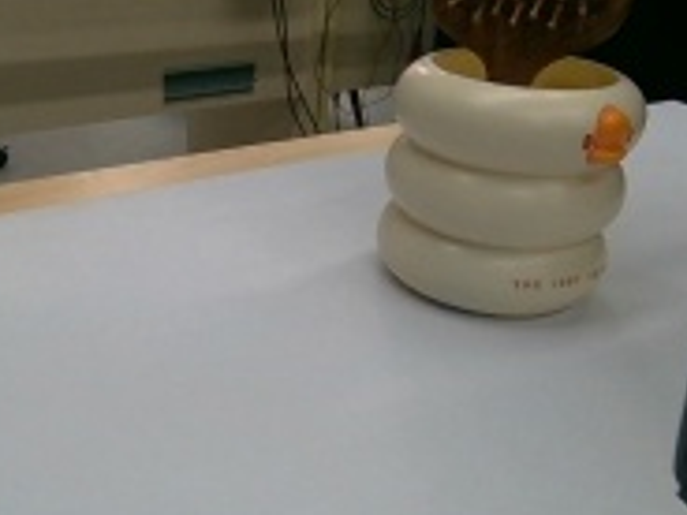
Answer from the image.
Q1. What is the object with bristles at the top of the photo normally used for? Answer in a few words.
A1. Brushing hair

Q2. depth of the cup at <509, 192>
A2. Roughly 34.0 cm.

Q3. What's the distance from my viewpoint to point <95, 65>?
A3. Roughly 149.0 cm.

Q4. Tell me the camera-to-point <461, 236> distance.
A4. Roughly 35.2 cm.

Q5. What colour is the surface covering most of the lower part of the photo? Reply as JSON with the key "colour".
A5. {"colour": "light grey"}

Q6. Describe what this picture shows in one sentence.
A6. A cream-coloured holder shaped like three stacked rings, with a small orange decoration and a brown bristled brush in it, stands on a pale tabletop, with cables hanging in the background.

